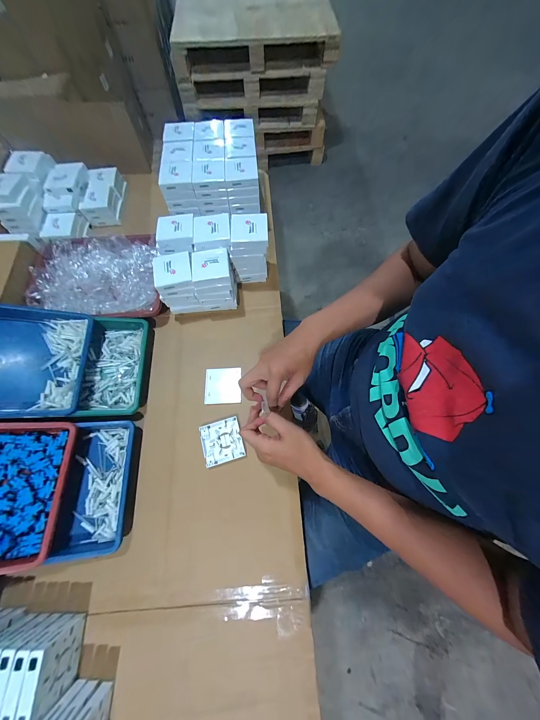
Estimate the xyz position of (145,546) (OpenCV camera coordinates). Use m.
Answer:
(-0.247, 0.370, 0.464)

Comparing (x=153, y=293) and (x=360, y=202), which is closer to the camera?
(x=153, y=293)

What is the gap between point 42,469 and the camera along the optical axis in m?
0.449

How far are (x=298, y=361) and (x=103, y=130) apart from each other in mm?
933

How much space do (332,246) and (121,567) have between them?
1.964 metres

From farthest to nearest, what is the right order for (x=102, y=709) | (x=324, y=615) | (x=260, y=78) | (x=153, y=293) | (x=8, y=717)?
1. (x=260, y=78)
2. (x=324, y=615)
3. (x=153, y=293)
4. (x=102, y=709)
5. (x=8, y=717)

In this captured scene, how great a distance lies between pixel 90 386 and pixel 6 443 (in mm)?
162

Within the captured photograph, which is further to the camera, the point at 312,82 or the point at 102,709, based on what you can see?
the point at 312,82

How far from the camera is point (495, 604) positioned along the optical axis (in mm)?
254

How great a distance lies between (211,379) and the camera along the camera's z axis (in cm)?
57.2

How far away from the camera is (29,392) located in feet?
1.609

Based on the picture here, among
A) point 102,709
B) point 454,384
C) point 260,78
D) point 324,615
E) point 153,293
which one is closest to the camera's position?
point 454,384

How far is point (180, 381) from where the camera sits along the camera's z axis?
1.988ft

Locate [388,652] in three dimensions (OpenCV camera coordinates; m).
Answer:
(0.474, 1.175, 0.941)

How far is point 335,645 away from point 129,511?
1087 millimetres

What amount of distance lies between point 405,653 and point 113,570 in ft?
4.077

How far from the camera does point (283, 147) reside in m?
1.796

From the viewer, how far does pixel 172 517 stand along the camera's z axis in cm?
49.2

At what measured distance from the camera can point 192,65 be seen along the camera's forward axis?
4.223 feet

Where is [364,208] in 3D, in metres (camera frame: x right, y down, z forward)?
(0.703, -1.124, 1.737)

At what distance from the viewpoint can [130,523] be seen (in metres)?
0.472

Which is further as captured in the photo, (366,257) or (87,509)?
(366,257)

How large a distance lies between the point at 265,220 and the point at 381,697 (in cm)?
170.0
